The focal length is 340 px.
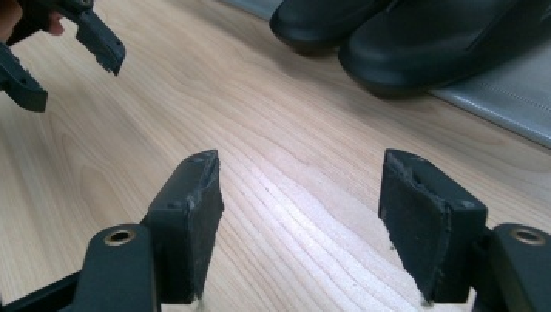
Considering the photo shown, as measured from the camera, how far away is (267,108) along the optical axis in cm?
28.5

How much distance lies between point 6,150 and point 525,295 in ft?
1.344

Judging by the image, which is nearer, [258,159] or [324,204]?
[324,204]

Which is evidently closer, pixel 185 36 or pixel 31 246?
pixel 31 246

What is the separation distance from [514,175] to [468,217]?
0.174 m

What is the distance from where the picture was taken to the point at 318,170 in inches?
9.34

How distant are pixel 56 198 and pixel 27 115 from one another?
143 millimetres

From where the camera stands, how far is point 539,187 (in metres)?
0.198

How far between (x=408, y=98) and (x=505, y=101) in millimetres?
64

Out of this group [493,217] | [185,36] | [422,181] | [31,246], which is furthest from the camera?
[185,36]

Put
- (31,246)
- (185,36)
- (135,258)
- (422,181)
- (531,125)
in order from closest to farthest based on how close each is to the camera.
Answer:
(135,258) → (422,181) → (531,125) → (31,246) → (185,36)

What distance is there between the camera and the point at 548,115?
22.1 cm

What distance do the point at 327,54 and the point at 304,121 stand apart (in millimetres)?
84

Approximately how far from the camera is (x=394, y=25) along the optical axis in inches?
10.09

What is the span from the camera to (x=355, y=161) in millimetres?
236

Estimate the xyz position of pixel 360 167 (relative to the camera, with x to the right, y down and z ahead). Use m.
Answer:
(0.059, 0.008, 0.232)

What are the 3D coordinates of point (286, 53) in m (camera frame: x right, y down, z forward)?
(0.011, -0.100, 0.327)

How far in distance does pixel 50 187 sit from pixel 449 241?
312 millimetres

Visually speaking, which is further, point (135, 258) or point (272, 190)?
point (272, 190)

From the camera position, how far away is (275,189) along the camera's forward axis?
0.235 metres

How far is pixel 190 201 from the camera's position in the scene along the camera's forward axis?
0.072m

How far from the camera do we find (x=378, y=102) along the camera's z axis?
0.867 feet

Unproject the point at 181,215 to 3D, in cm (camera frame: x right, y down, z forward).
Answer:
(-1.9, 1.2, 6.9)
